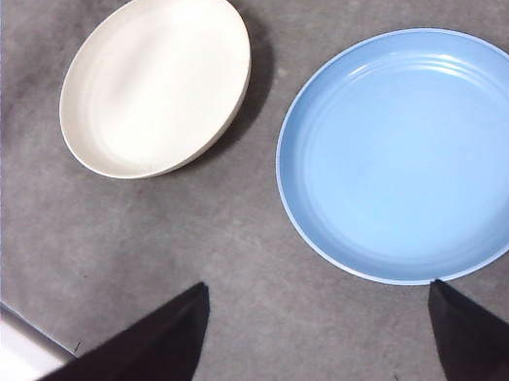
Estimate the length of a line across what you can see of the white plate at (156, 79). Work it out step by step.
Real span ≈ 19.7 cm
Edges: (79, 161), (233, 7)
Span in the image = √((233 − 79)² + (161 − 7)²) = 218 px
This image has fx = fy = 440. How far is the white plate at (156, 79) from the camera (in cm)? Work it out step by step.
Distance from the camera = focal length × real span ÷ span in the image = 440 × 19.7 ÷ 218 = 39.8 cm
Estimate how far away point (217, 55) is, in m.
0.420
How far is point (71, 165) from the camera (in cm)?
44.0
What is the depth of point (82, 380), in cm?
7.5
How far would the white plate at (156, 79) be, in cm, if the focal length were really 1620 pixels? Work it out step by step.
Distance from the camera = focal length × real span ÷ span in the image = 1620 × 19.7 ÷ 218 = 146.4 cm
